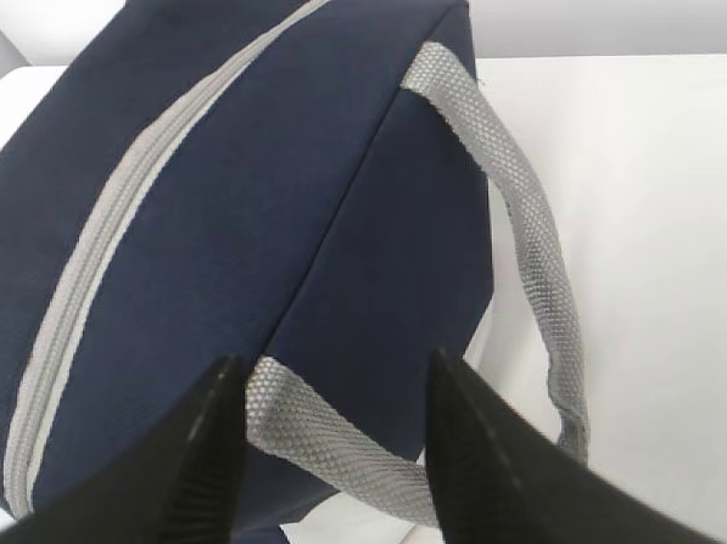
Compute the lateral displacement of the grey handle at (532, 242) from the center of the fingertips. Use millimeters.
right: 72
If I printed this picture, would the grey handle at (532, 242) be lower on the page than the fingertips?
no
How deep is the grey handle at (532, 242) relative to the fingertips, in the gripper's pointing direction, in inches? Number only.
3.8
